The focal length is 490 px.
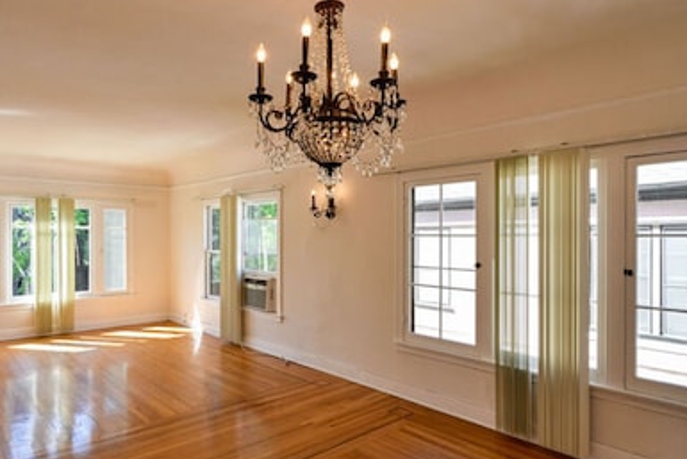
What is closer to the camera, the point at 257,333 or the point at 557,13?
the point at 557,13

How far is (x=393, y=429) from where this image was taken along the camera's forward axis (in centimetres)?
390

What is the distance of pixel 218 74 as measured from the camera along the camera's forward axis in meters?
3.77

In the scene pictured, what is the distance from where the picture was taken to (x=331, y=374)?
17.4 ft

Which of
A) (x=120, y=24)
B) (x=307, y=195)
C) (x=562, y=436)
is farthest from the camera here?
(x=307, y=195)

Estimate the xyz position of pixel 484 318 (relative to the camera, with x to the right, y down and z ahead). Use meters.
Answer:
(1.12, 0.73, 4.09)

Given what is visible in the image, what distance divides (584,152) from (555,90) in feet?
1.72

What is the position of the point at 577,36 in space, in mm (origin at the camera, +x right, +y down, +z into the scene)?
(1441, -1195, 3298)

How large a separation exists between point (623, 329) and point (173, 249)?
686 cm

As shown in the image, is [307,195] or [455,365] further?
[307,195]

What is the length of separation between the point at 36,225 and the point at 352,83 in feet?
21.8

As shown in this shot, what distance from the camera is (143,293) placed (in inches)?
321

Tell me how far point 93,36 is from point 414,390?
379cm

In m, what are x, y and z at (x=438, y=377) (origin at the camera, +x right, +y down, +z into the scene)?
(0.81, 1.31, 4.39)

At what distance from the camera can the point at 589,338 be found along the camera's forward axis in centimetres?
353

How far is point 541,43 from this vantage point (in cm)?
339

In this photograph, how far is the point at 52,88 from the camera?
395 centimetres

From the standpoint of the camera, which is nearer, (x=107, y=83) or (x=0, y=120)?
(x=107, y=83)

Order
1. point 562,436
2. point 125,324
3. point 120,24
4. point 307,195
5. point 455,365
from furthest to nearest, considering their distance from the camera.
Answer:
1. point 125,324
2. point 307,195
3. point 455,365
4. point 562,436
5. point 120,24

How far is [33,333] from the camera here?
6.94 metres

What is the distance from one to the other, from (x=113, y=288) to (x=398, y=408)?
18.3 ft

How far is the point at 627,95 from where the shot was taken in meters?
3.41

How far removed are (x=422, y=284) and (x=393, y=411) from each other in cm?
114
